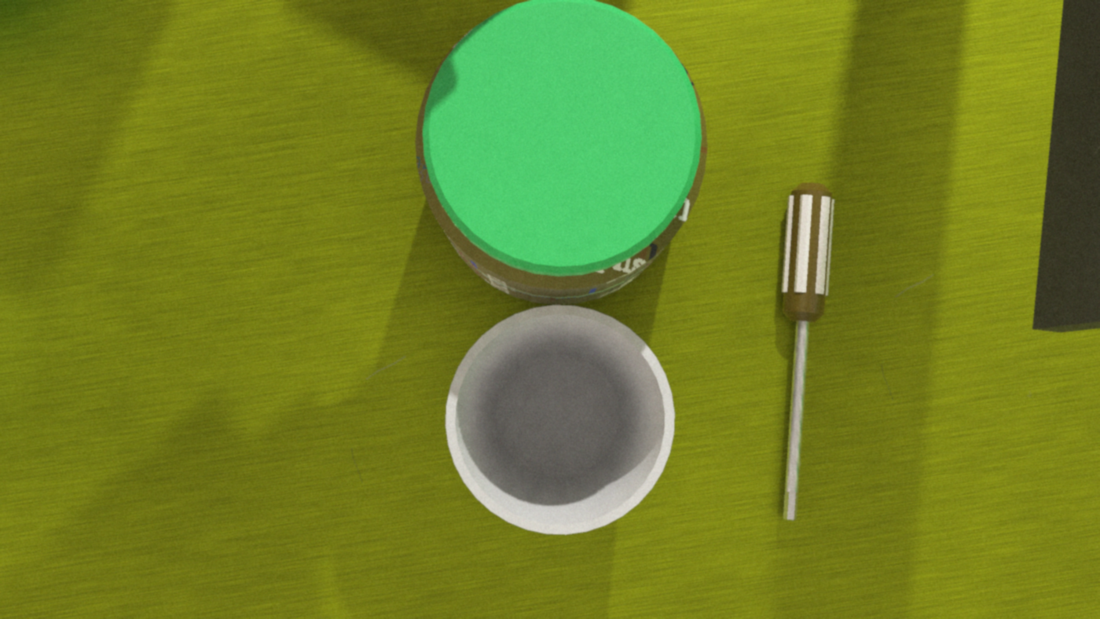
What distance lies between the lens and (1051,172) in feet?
1.495

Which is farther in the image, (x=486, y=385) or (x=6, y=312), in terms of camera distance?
(x=6, y=312)

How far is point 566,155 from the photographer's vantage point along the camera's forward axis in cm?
48.2

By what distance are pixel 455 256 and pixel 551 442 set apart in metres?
0.076

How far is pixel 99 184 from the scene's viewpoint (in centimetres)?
59.9

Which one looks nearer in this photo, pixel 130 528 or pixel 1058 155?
pixel 1058 155

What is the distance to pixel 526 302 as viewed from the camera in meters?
0.598

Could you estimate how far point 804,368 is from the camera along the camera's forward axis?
587mm

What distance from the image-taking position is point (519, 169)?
0.481m

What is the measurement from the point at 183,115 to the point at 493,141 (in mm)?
169

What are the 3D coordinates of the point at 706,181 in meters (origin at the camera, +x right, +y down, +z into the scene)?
(0.057, -0.047, 0.600)

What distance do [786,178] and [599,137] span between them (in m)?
0.139

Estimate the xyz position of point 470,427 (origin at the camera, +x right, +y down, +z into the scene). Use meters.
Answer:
(-0.026, 0.039, 0.539)

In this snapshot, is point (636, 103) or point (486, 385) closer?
point (636, 103)

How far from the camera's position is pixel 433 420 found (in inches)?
23.45

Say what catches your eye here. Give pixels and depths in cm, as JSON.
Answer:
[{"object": "cup", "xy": [559, 419], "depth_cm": 59.2}, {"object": "screwdriver", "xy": [804, 303], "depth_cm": 58.3}]

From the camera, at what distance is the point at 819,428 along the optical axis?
0.596 meters

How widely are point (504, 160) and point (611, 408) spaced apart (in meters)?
0.141
